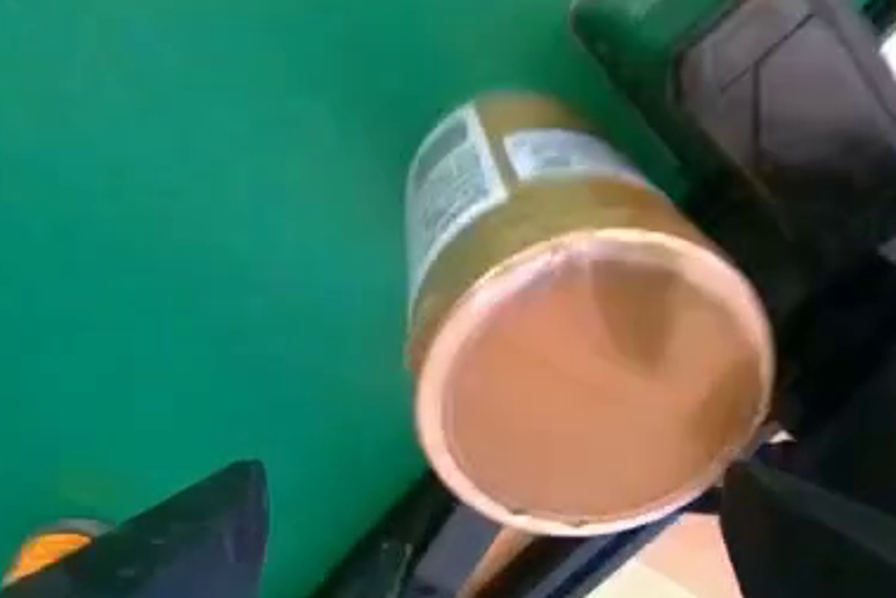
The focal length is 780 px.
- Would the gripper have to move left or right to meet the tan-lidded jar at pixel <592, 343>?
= right
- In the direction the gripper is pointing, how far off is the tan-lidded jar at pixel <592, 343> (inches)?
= 0.6
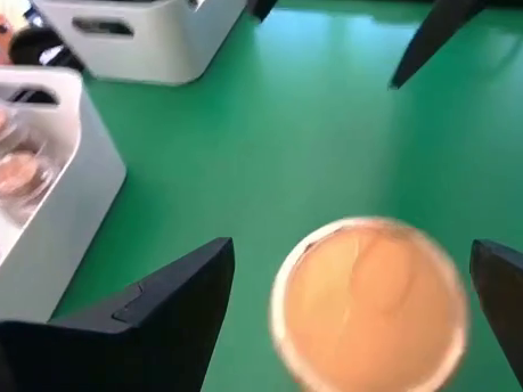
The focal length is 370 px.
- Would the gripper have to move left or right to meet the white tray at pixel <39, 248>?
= left
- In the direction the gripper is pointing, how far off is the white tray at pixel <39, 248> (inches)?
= 3.5
